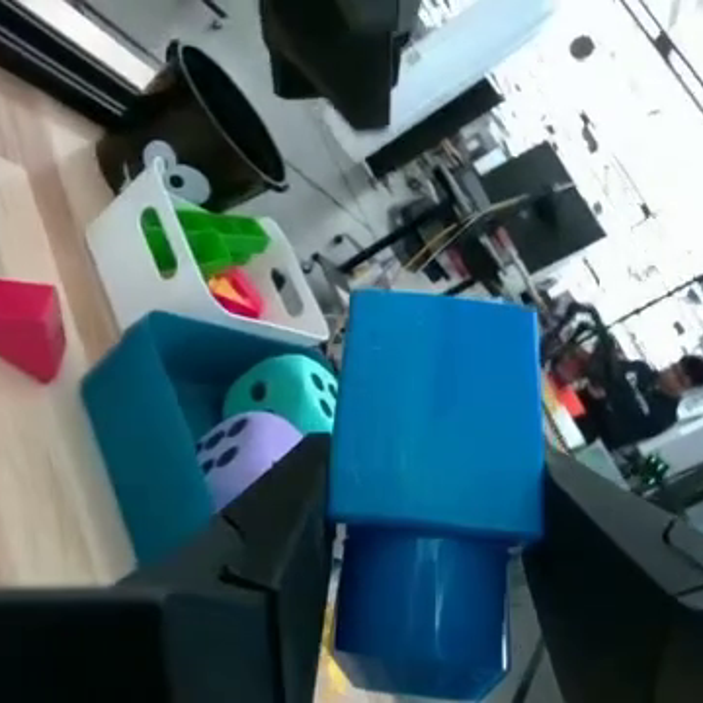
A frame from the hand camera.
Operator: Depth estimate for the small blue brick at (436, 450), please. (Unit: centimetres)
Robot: About 9.3 centimetres.
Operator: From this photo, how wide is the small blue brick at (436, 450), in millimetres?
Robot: I'd put it at 31 millimetres.
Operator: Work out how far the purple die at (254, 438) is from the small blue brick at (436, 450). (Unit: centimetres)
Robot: Straight line: 30.8 centimetres.
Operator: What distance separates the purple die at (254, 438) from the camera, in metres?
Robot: The depth is 0.388 metres.
